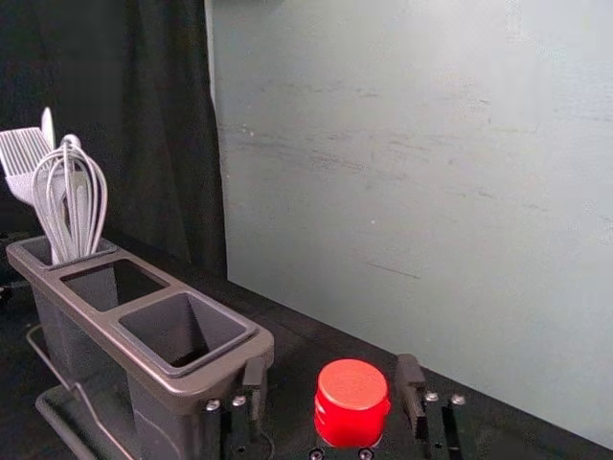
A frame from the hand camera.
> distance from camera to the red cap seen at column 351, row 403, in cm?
14.6
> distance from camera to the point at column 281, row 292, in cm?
95.6
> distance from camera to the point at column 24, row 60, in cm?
68.4
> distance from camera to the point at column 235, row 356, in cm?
18.1
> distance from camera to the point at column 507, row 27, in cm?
53.0
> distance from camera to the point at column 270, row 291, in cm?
97.8
